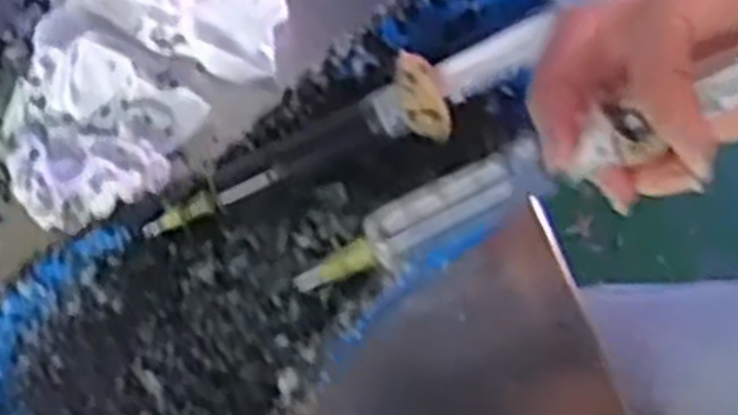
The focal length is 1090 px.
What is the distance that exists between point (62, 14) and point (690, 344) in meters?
0.30

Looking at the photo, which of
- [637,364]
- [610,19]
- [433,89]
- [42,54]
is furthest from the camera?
[637,364]

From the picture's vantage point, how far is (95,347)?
1.245 feet

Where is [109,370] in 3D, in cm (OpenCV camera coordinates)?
(-9.1, 5.7, 37.8)

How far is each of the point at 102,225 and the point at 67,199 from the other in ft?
0.05

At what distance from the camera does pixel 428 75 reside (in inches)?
14.15

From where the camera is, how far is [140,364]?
0.38m

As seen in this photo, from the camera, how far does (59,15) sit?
430 millimetres

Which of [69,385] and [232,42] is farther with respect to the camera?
[232,42]

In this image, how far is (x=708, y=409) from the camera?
1.541 ft

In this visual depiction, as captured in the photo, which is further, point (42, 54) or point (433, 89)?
point (42, 54)

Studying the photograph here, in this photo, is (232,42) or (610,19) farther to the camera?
(232,42)

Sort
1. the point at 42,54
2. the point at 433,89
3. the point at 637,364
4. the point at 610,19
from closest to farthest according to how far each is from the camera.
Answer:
the point at 610,19
the point at 433,89
the point at 42,54
the point at 637,364

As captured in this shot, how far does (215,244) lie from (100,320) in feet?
0.16

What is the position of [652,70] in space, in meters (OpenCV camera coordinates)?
(0.075, -0.036, 0.292)

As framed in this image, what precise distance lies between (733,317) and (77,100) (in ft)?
0.99

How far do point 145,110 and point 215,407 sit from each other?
0.386 feet

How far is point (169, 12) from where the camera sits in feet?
1.37

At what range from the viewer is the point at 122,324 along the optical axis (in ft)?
1.25

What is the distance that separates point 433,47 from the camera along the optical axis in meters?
0.40

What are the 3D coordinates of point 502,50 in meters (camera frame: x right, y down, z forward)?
(0.044, -0.052, 0.364)

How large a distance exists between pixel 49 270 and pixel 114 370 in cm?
4.3

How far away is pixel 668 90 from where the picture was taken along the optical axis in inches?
11.39
